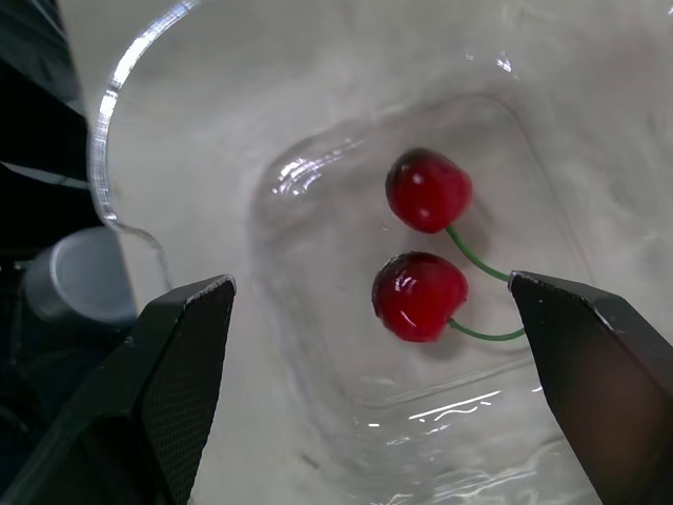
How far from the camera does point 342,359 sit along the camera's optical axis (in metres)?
0.165

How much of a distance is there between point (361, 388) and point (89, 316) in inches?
10.26

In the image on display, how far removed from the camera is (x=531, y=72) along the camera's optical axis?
153mm

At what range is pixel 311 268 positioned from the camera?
17.1 cm

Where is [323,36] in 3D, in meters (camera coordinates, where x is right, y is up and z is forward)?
(-0.006, 0.095, 0.178)

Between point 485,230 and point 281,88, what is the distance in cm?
10.6

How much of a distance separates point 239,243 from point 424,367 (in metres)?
0.093

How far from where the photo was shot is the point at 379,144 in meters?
0.169

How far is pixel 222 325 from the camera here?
0.307ft

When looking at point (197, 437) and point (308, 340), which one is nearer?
point (197, 437)

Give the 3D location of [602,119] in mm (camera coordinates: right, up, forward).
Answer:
(94, 48, 145)

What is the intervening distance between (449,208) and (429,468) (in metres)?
0.096

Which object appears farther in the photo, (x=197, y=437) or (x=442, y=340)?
(x=442, y=340)

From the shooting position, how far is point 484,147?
0.158 metres

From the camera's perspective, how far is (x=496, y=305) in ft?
0.496

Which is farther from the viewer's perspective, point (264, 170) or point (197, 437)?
point (264, 170)

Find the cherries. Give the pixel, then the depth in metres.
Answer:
(424, 258), 0.153 metres

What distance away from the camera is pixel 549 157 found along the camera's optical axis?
15.2cm
